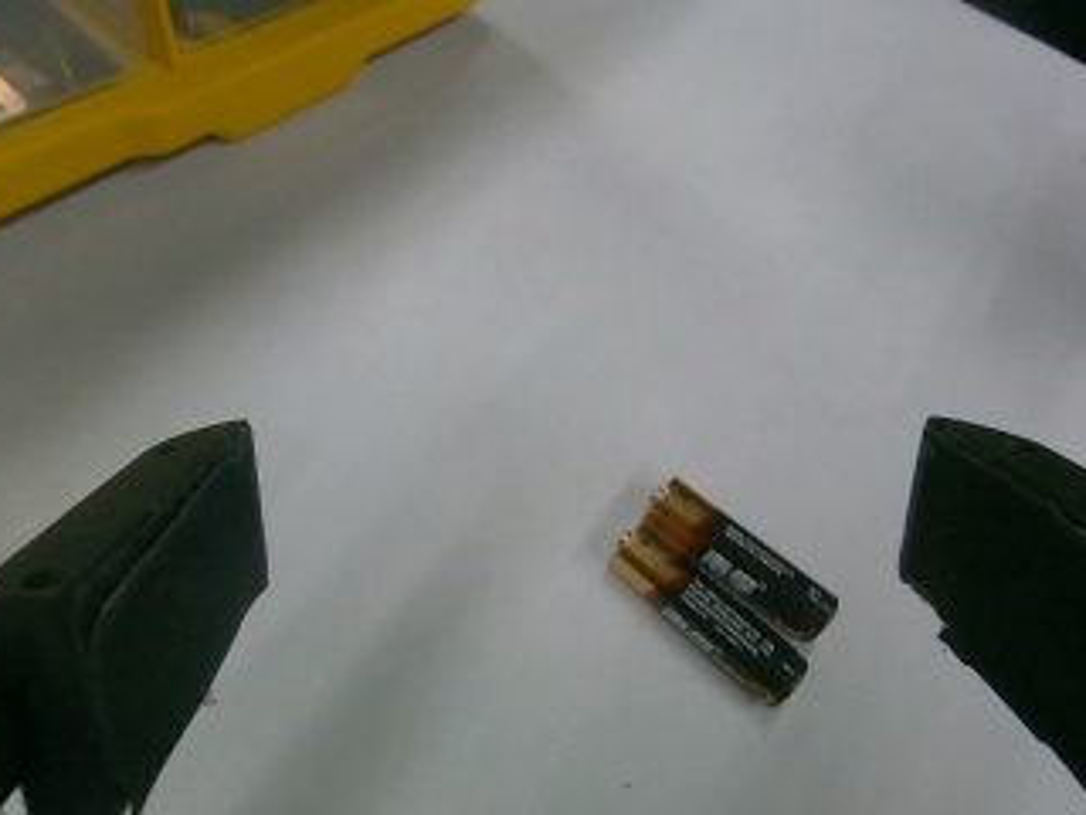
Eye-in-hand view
Input: From the image, estimate how long the battery at (707, 538) really is.
Output: 4.9 cm
Input: I'm curious how wide the battery at (707, 538) is.
Output: 1.4 cm
